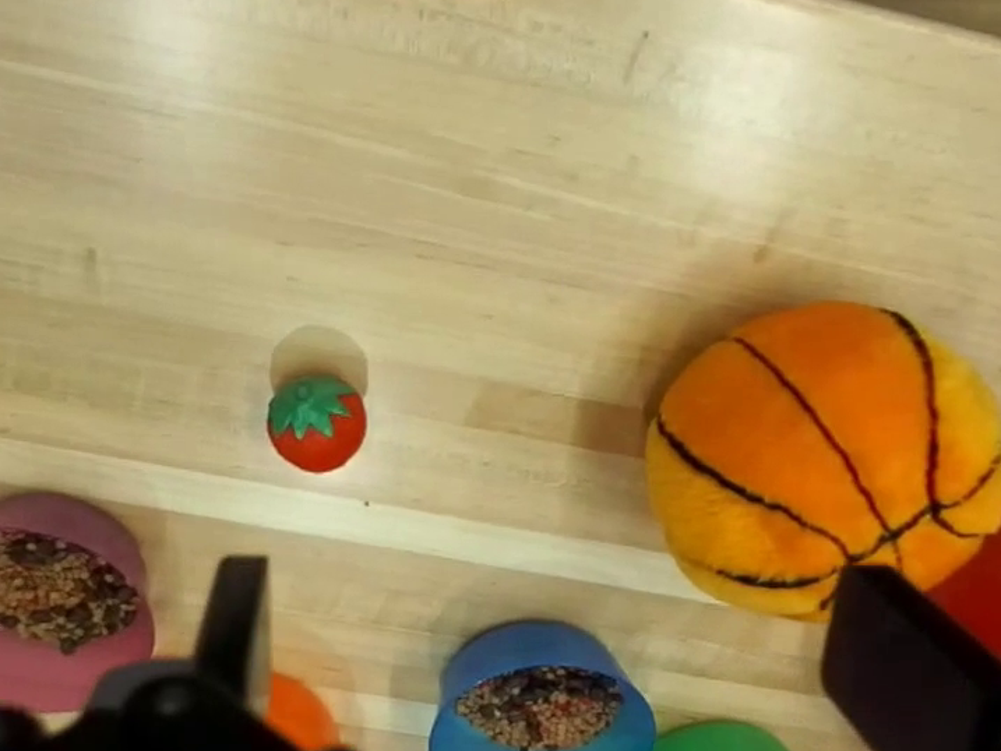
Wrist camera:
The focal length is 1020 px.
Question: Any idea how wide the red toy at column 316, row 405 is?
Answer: 4.2 centimetres

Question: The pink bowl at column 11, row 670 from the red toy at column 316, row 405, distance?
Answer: 23.5 centimetres

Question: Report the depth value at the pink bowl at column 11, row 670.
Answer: 54.2 centimetres

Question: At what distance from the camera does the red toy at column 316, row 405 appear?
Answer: 44.0 centimetres

